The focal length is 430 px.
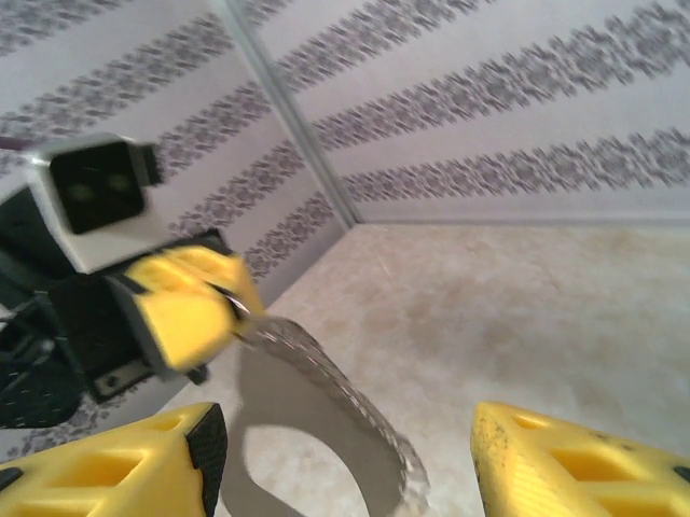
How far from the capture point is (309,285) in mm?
841

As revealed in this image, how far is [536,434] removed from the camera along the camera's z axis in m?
0.074

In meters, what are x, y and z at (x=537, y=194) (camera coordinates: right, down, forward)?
(0.287, -0.102, 0.630)

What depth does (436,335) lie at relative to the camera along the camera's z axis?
54.6cm

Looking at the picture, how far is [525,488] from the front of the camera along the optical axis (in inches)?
2.66

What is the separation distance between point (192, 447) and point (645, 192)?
610 mm

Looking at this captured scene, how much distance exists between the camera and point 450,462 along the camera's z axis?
397 mm

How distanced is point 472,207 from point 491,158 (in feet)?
0.361

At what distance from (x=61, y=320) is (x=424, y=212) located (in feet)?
2.330

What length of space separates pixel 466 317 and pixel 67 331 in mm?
450

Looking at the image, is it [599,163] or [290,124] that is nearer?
[599,163]

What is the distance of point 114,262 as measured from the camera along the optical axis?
21.6 centimetres

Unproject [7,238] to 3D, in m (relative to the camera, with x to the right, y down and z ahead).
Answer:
(-0.199, -0.014, 0.246)

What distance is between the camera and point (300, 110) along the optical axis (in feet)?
2.920

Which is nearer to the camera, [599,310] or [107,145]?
[107,145]

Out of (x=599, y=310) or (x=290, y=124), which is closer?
(x=599, y=310)

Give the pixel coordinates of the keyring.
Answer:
(343,390)

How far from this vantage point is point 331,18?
2.230 feet
